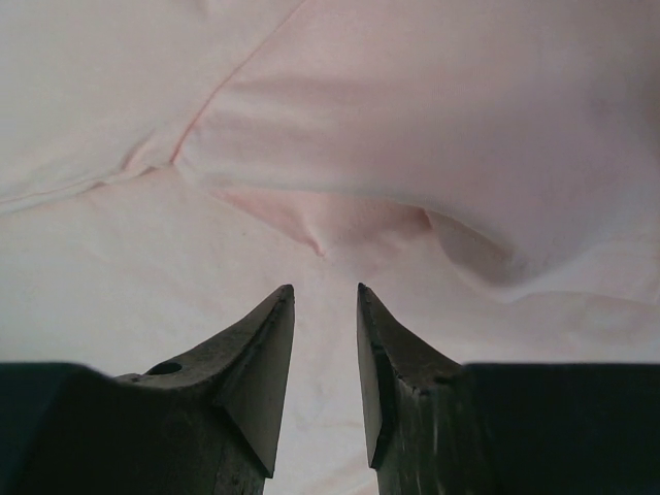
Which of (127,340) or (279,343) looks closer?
(279,343)

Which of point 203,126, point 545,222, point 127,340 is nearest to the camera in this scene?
point 545,222

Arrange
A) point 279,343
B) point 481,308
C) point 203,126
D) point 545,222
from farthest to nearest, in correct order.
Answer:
point 481,308 → point 203,126 → point 545,222 → point 279,343

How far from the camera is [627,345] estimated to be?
7.43 inches

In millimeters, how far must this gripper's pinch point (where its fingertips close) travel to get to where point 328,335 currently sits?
67

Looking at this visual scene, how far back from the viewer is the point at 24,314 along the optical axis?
235 mm

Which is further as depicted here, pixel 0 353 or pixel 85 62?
pixel 0 353

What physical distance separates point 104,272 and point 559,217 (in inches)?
8.54

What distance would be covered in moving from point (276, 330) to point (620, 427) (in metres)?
0.09

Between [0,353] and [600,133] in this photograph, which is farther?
[0,353]

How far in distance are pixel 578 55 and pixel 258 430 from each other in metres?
0.16

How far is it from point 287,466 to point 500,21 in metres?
0.27

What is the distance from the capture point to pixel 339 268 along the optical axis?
192 millimetres

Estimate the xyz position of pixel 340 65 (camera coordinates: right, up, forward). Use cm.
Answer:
(0.1, 6.8, 15.3)

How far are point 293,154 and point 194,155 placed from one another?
0.04m

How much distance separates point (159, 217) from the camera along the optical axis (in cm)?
19.3

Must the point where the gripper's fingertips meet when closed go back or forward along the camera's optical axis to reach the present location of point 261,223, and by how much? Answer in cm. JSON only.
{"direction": "forward", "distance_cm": 3.8}

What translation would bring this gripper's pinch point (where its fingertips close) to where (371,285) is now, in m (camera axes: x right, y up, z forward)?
(0.021, 0.000, 0.044)

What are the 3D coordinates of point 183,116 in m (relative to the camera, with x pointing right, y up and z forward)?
(-0.065, 0.054, 0.170)

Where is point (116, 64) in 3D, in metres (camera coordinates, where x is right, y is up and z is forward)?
(-0.091, 0.074, 0.164)

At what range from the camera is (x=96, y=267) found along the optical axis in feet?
0.70

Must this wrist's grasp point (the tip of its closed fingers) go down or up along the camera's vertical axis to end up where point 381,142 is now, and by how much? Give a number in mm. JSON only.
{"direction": "up", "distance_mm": 58}

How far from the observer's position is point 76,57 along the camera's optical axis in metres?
0.17

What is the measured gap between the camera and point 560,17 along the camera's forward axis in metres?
0.14

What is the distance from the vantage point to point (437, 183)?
0.14m

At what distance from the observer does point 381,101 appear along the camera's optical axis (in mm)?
156

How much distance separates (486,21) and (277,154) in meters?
0.09
